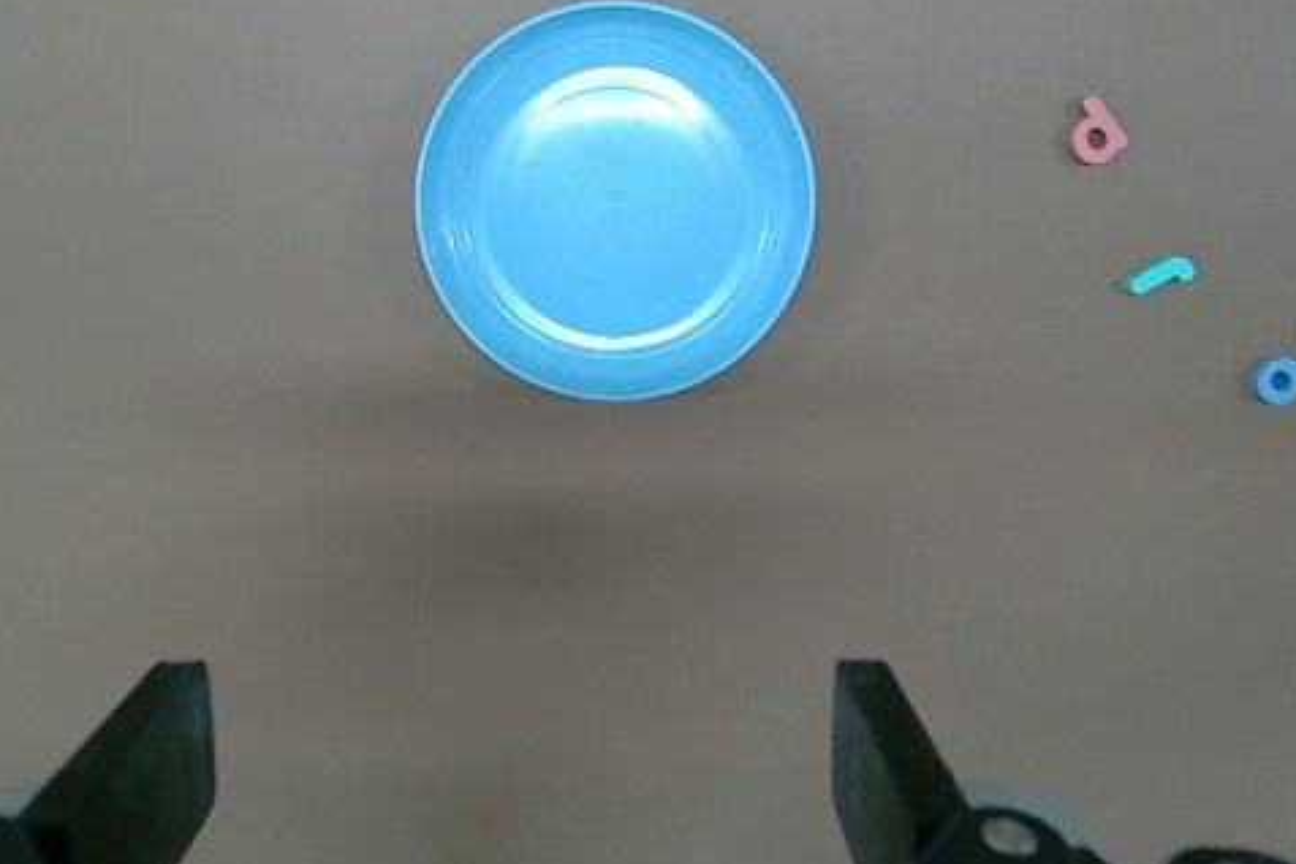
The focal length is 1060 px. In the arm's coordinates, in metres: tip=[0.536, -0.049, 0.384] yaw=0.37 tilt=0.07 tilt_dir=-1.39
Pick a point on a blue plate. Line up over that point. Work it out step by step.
Blue plate: pixel (618, 167)
Where the gripper would land: (582, 289)
Gap right in the image ~ 0.019 m
Gap up in the image ~ 0.062 m
Image right, in the arm's axes = (cos(yaw), sin(yaw)) = (cos(0.37), sin(0.37)) = (0.932, 0.362)
Image up, in the arm's axes = (-sin(yaw), cos(yaw)) = (-0.362, 0.932)
Move = gap right * image right + gap up * image up = 0.019 * (0.932, 0.362) + 0.062 * (-0.362, 0.932) = (-0.005, 0.065) m
Goal = tip + move = (0.536, -0.049) + (-0.005, 0.065) = (0.531, 0.016) m
Length of the move = sqrt((-0.005)**2 + 0.065**2) = 0.065 m
Lined up already (within 0.02 m)? 0.065 >= 0.02, so no
